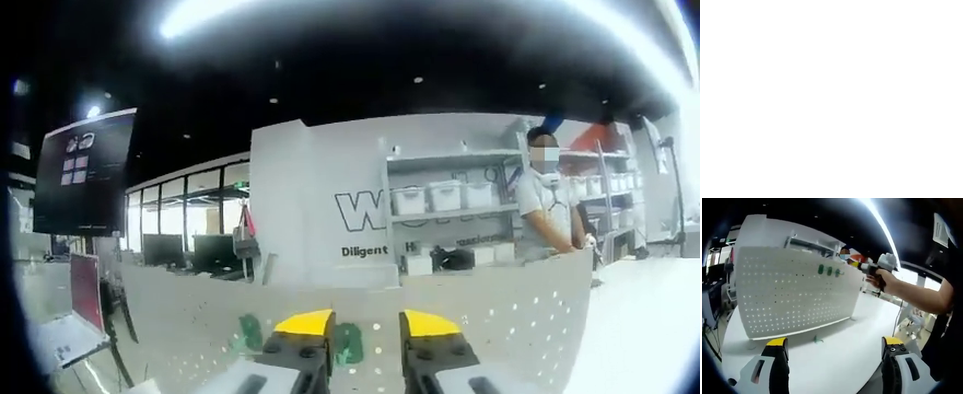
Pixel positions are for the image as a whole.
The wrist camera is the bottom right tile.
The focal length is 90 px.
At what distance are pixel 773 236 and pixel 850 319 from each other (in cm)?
287.0

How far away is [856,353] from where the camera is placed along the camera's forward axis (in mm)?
333

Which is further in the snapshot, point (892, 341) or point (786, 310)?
point (786, 310)

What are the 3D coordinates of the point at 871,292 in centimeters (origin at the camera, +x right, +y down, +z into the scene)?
(96.3, -14.2, 211.4)

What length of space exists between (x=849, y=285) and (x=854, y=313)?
34.4cm

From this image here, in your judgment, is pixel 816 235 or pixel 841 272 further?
pixel 816 235

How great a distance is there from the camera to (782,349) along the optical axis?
0.067 m

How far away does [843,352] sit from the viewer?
0.332 metres

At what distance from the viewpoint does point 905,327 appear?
6.554 ft

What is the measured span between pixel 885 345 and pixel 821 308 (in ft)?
1.255

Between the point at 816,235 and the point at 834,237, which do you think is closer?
the point at 816,235

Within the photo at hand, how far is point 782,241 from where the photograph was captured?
185.2 centimetres

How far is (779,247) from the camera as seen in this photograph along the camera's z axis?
0.690ft

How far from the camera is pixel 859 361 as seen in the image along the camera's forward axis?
0.932ft

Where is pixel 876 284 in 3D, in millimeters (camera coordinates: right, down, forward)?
(175, -58, 325)

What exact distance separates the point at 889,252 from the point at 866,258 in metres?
1.461

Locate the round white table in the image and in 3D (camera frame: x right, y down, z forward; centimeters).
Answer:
(836, 365), at (1.1, 25.9, 25.9)

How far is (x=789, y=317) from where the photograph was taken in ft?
1.080

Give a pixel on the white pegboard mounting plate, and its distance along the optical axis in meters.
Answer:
(791, 296), 0.310 meters
